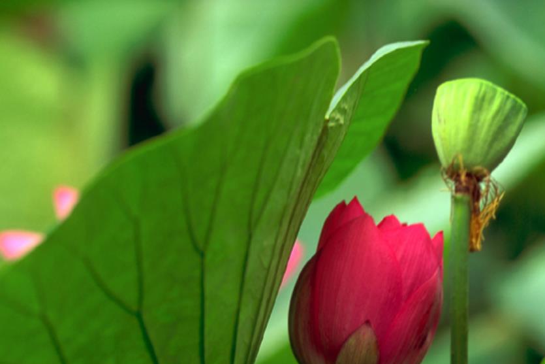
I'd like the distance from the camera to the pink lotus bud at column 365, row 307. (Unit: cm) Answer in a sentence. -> It's roughly 73.1 cm from the lens.
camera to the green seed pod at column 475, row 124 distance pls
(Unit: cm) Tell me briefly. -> Around 72.3 cm.
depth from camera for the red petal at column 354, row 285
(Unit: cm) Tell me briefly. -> Depth: 73.2 cm.
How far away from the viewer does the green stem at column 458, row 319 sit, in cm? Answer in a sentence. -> The green stem at column 458, row 319 sits about 72.8 cm away.
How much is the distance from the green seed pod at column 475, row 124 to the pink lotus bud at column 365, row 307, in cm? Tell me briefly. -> 11.0 cm or so.
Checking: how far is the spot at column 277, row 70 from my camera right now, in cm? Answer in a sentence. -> I'd estimate 66.4 cm.
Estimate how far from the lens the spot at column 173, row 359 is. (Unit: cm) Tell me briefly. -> Around 70.6 cm.
